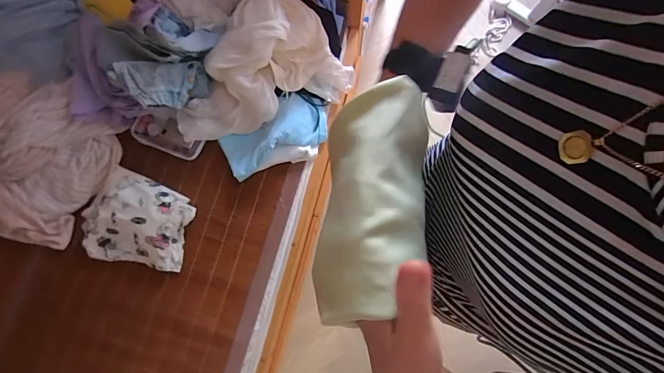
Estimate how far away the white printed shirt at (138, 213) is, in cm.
101.1
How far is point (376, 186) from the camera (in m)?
0.242
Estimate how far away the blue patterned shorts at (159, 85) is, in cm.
99.8
